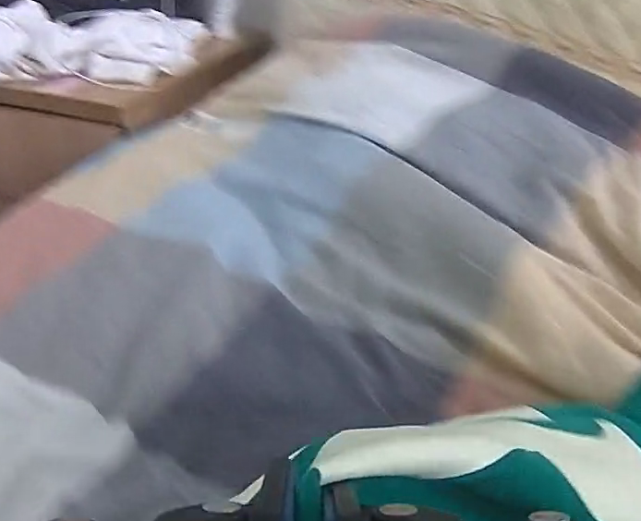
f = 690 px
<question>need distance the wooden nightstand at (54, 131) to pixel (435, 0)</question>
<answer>22.5 inches</answer>
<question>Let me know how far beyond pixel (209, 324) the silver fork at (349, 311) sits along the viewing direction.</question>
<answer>Not in this picture</answer>
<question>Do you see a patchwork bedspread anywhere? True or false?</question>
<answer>True</answer>
